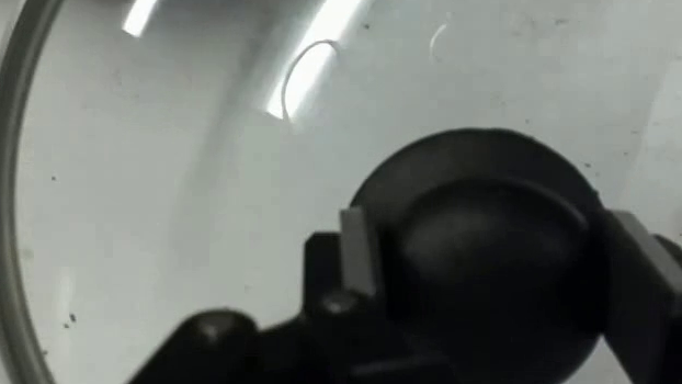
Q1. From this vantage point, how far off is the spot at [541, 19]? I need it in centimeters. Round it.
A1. 30 cm

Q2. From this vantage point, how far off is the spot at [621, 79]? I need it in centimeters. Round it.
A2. 30 cm

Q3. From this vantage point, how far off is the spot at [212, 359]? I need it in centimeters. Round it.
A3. 11 cm

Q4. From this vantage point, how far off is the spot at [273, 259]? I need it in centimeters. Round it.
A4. 33 cm

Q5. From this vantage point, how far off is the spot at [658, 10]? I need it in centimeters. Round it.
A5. 29 cm

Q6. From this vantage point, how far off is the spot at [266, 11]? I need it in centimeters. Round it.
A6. 32 cm

